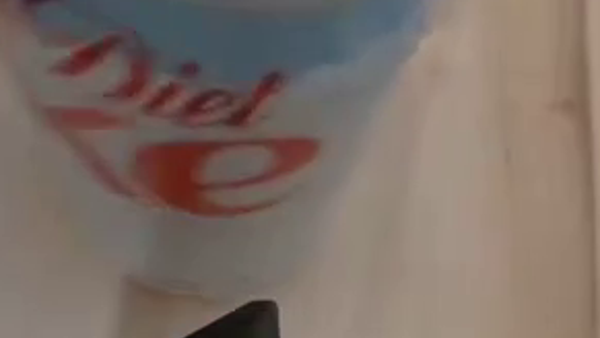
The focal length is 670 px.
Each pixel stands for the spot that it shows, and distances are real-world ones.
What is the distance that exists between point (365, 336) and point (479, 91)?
0.092 meters

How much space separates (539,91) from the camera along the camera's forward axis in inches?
8.85

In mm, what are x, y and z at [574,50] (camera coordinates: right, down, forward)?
(100, -44, 235)

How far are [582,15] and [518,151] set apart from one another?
0.227 feet

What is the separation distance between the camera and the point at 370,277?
0.189 metres

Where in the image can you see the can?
(196,62)

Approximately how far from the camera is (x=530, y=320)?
0.625 ft

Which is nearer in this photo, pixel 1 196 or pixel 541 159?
pixel 1 196

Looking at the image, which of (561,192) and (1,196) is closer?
(1,196)

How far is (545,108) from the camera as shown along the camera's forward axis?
0.222 metres

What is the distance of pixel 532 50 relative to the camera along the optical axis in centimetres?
23.1

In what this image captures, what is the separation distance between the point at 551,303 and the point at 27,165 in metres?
0.151

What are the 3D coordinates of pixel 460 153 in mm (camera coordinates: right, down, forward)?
(52, -5, 210)

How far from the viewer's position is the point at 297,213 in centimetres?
19.4

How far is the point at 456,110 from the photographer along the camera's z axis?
0.709 feet

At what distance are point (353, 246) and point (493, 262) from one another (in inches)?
1.72

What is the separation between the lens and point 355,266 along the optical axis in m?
0.190
